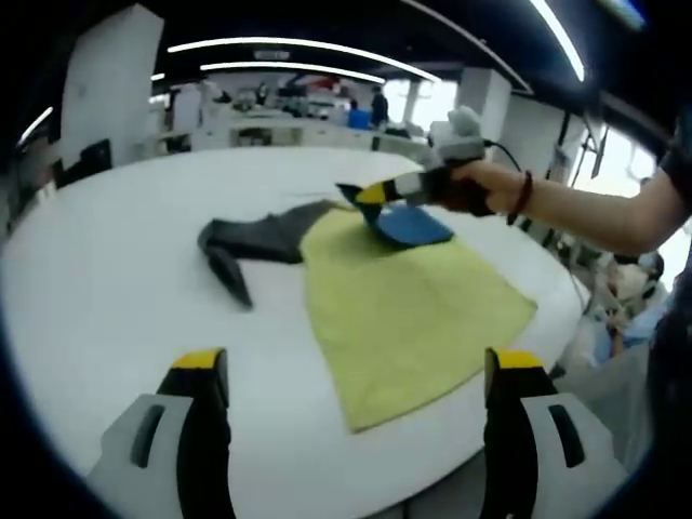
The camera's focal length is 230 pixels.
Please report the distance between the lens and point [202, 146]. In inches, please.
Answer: approx. 64.9 in
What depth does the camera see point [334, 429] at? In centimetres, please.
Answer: approx. 15.6 cm
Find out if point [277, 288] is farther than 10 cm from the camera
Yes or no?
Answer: yes
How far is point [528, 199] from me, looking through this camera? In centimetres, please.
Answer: approx. 22.2 cm
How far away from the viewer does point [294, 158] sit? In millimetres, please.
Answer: approx. 807 mm
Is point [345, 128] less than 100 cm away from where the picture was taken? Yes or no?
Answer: no
